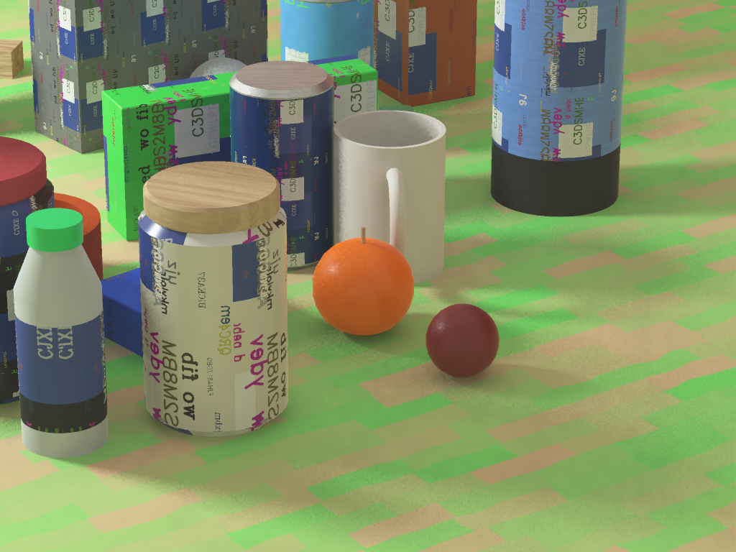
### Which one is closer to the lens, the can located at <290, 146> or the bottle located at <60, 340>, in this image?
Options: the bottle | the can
the bottle

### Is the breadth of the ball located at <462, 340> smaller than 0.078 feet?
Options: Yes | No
No

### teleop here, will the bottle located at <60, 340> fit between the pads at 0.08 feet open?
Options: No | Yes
No

